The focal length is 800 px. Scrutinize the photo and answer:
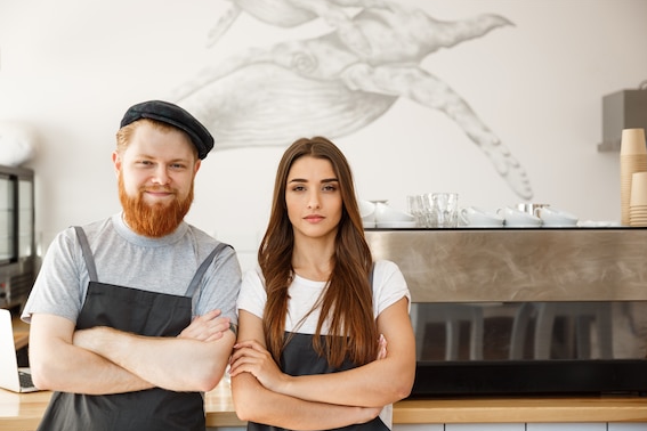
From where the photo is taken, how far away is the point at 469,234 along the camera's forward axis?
2.35 m

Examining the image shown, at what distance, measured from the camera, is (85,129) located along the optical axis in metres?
4.67

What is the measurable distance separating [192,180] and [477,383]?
1050 millimetres

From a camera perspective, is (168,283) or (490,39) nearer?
(168,283)

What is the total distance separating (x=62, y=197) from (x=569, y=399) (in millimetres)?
3306

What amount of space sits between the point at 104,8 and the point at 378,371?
356 centimetres

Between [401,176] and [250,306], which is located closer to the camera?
[250,306]

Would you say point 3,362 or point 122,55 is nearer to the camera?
point 3,362

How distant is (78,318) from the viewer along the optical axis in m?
1.82

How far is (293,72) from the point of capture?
4.73 m

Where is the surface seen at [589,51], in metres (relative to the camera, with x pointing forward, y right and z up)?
(4.85, 1.60, 0.99)

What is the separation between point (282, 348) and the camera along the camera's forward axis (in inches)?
73.7

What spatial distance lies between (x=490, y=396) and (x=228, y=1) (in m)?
3.10

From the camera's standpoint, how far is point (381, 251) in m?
2.32

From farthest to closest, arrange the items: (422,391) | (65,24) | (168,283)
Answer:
(65,24)
(422,391)
(168,283)

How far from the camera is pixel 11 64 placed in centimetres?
463

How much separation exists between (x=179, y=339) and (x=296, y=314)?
0.92 feet

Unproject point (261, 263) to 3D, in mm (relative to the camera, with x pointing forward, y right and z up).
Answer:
(1986, -153, -120)

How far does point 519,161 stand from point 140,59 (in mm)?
2322

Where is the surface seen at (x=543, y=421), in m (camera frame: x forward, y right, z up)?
(2.25, 0.62, -0.58)

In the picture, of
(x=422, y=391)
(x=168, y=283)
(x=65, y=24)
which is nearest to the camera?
(x=168, y=283)

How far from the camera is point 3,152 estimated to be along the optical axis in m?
4.44

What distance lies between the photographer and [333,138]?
477 cm
